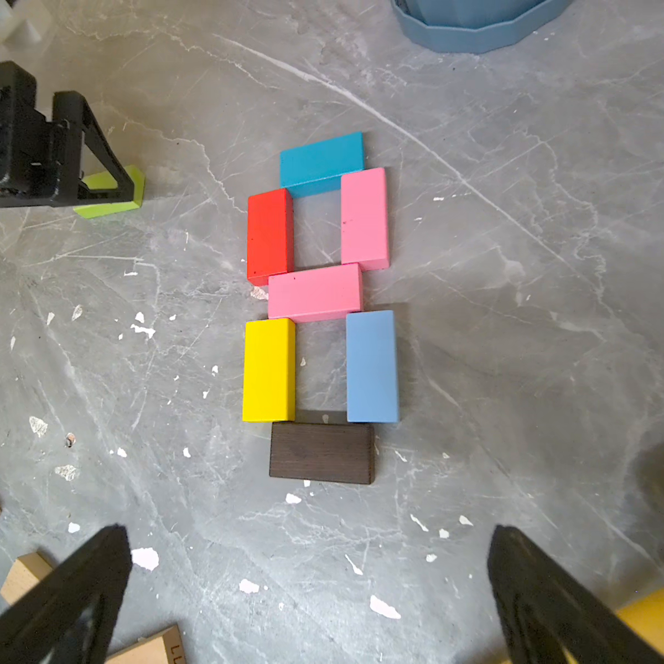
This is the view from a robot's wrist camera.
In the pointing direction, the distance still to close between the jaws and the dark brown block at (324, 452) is 98 mm.
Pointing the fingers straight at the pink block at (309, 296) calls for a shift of 4 mm right and 2 mm up.
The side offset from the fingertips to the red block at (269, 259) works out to 23 mm left.
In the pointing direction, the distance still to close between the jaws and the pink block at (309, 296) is 158 mm.
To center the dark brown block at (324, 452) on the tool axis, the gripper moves 12 mm right and 62 mm down.
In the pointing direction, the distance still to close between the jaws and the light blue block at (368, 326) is 136 mm.
